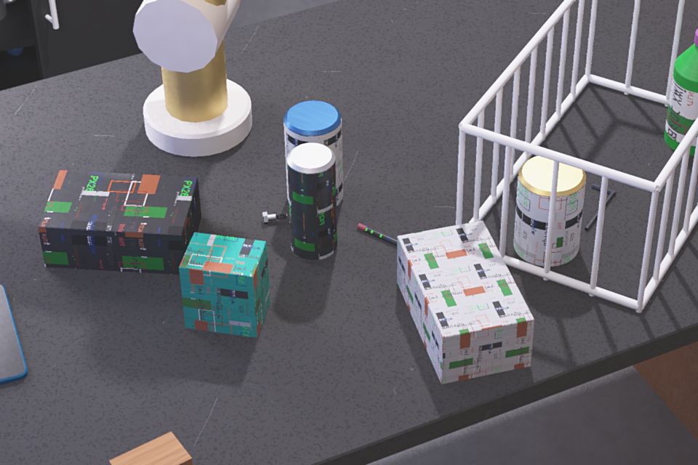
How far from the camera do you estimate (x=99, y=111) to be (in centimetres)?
205.2

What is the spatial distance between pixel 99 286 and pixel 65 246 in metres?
0.059

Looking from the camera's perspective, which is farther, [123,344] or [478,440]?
[478,440]

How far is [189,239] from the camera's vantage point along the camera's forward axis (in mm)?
1817

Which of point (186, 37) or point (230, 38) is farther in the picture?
point (230, 38)

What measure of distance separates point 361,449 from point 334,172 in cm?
32.3

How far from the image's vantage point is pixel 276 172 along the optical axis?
1.950 metres

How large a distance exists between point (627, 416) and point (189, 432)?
49.07 inches

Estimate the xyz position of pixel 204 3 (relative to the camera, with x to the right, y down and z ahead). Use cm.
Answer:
(-16.7, -26.4, 185.4)

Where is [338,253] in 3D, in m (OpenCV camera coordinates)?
(-0.012, 0.024, 1.834)

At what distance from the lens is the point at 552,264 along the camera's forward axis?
70.98 inches

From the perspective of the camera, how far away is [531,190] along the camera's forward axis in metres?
1.748

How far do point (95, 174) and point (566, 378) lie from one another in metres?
0.590

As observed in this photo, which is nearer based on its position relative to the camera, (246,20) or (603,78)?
(603,78)

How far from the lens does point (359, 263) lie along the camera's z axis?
1.821 meters

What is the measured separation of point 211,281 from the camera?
5.541ft

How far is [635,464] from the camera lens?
102.96 inches
